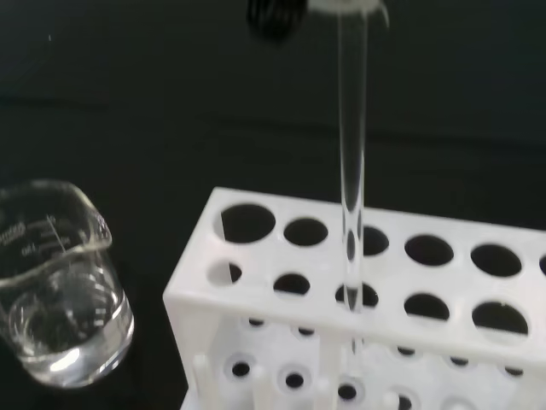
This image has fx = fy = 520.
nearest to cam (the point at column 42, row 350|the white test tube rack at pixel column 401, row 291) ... the white test tube rack at pixel column 401, row 291
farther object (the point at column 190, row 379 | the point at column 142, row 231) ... the point at column 142, row 231
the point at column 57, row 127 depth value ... 47.4 cm
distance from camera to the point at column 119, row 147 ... 45.0 cm
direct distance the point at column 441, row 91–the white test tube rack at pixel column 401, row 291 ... 31.9 cm
